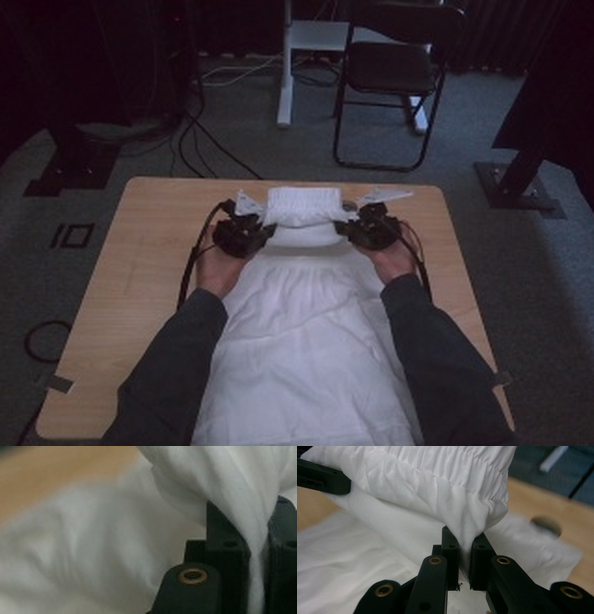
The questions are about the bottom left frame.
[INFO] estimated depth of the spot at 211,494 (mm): 94
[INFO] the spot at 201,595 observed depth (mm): 68
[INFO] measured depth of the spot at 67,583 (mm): 259
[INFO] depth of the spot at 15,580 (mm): 271
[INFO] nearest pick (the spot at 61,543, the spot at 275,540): spot at 275,540
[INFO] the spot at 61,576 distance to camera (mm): 261
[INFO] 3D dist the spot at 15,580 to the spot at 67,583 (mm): 40
